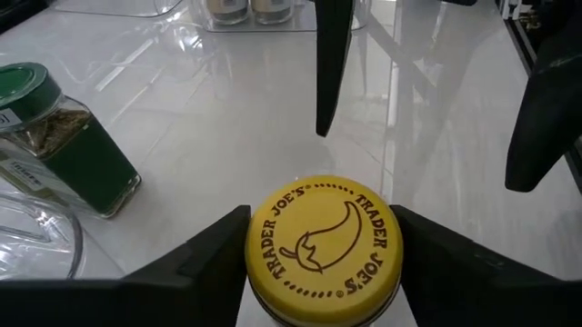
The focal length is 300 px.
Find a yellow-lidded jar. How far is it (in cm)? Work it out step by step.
Location: (324, 249)
Edges: (245, 251), (402, 251)
Size in the image = 402 − 245 = 157 px
True size ≈ 4.5 cm
Distance = focal length × true size ÷ size in the image = 300 × 4.5 ÷ 157 = 8.6 cm
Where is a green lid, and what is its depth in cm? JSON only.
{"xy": [29, 87], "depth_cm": 15.5}
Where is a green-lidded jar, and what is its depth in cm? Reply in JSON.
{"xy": [65, 164], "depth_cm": 18.0}
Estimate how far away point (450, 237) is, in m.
0.078
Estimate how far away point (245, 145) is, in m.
0.270
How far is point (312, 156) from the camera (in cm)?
25.6
